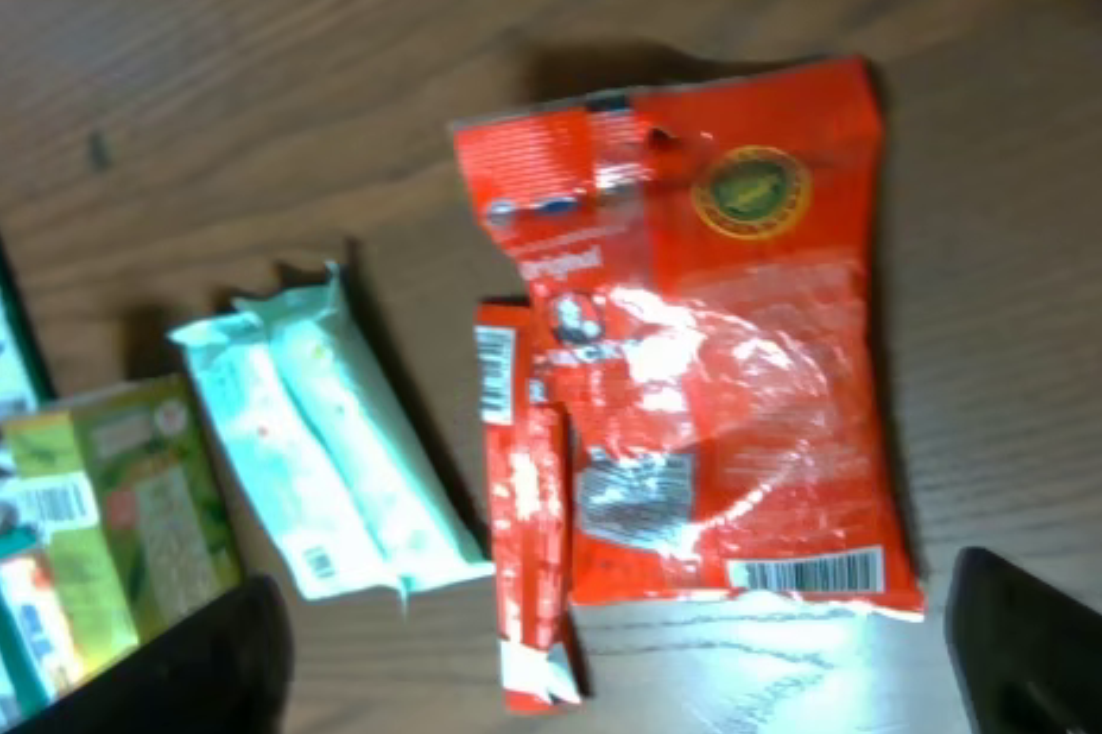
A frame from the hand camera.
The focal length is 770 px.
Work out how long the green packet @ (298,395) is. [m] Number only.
0.123
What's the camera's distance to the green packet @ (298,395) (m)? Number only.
0.271
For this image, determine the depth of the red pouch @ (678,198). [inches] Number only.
8.1
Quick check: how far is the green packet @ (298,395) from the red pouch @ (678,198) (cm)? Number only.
15.4
